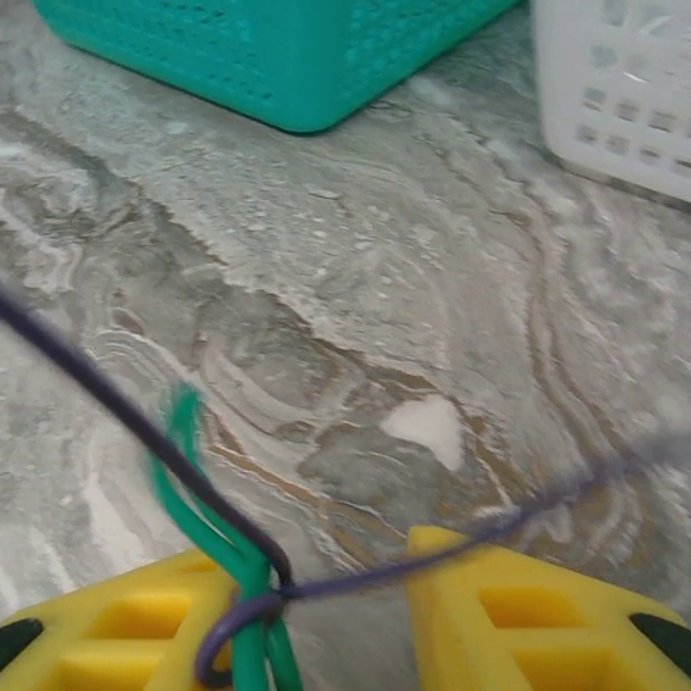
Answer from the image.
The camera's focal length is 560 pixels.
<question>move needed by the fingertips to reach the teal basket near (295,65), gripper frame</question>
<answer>left 12 millimeters, then up 77 millimeters, then forward 153 millimeters</answer>
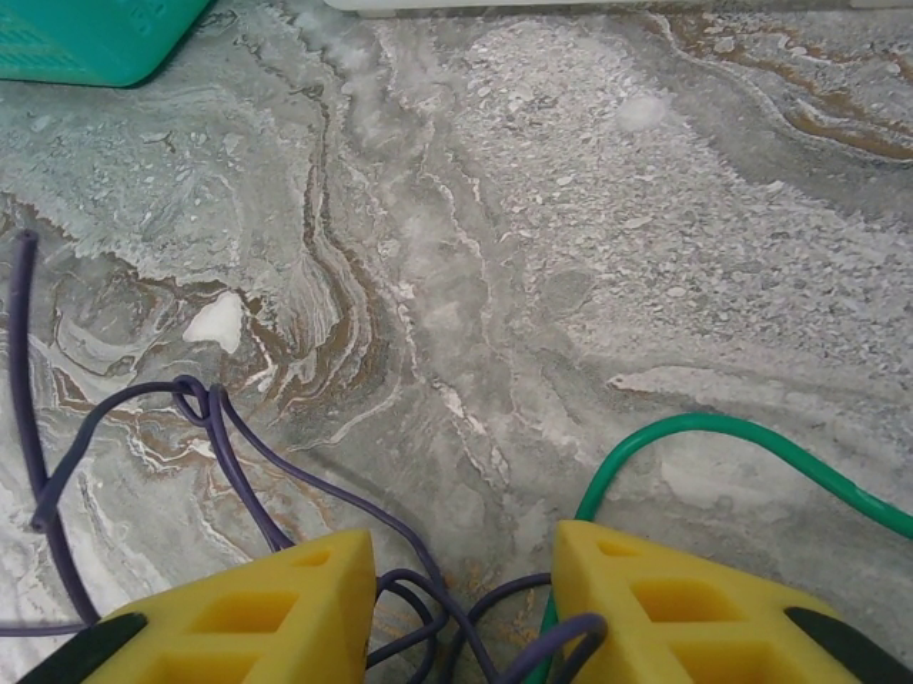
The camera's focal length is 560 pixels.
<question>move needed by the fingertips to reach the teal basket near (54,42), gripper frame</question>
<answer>left 152 millimeters, then up 86 millimeters, then forward 167 millimeters</answer>
